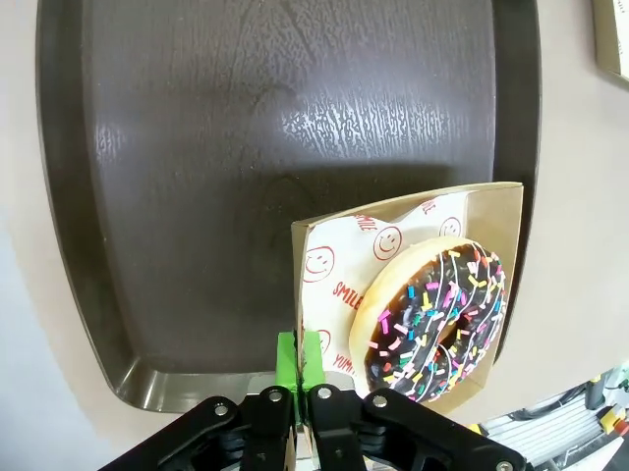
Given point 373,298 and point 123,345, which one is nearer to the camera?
point 373,298

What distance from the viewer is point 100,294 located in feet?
0.666

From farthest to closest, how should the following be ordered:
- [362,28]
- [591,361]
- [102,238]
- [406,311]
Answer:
[591,361]
[102,238]
[362,28]
[406,311]

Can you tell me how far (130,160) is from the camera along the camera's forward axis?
18.7 cm

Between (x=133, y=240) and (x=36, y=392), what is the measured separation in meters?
0.201

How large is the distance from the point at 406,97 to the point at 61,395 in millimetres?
357

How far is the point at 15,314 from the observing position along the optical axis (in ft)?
0.688

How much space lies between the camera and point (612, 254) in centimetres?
26.7

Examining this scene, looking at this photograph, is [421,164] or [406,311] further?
[421,164]

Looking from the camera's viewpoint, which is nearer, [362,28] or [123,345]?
[362,28]

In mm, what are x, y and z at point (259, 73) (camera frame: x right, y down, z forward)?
(-26, -93, 179)

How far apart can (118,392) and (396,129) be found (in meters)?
0.254

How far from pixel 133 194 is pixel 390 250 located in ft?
0.490

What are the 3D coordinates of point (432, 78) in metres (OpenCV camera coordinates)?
(0.074, -0.098, 0.188)

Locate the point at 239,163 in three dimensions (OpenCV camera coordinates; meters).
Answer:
(-0.039, -0.045, 0.196)

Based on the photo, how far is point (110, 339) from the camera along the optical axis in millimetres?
212

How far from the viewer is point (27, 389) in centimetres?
23.6

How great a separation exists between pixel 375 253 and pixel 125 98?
16.2 centimetres

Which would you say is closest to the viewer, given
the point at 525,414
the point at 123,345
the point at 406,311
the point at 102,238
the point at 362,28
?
the point at 406,311

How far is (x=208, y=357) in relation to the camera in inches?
9.41

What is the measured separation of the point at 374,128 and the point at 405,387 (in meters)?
0.142

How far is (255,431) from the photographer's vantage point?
8.4 centimetres

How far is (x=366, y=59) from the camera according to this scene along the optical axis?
0.595 ft
